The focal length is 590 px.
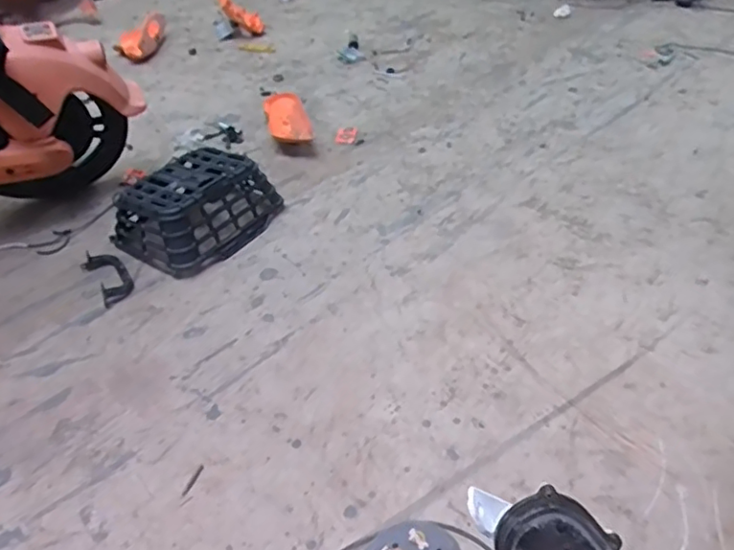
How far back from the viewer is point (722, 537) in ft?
2.501

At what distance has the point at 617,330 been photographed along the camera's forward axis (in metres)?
1.025

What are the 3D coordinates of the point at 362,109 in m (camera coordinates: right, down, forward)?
(-0.012, -0.474, 1.693)

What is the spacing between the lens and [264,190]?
1.275m

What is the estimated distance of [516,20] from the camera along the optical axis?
6.938 ft

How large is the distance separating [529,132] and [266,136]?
685 mm

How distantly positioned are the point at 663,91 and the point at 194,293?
140.1 centimetres

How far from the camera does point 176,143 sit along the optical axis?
57.89 inches

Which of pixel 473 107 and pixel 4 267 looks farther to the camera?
pixel 473 107

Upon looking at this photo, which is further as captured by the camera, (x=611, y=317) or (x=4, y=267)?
(x=4, y=267)

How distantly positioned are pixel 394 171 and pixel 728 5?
5.139 feet

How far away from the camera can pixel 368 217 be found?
4.255 feet

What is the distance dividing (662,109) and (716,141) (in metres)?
0.193

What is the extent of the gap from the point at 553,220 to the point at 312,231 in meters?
0.515

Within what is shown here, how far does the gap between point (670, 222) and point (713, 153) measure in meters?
0.319

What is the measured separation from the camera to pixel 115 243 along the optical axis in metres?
1.214

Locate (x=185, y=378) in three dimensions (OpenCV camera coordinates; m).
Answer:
(-0.301, 0.172, 0.977)

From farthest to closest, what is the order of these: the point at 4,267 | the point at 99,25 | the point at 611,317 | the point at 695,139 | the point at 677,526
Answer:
the point at 99,25, the point at 695,139, the point at 4,267, the point at 611,317, the point at 677,526

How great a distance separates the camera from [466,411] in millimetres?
922

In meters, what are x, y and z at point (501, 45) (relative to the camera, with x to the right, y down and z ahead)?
(0.448, -0.763, 1.962)

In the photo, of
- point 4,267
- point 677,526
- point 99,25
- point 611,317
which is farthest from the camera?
point 99,25

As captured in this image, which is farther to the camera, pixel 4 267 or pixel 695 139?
pixel 695 139

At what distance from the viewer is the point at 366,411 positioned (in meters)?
0.921
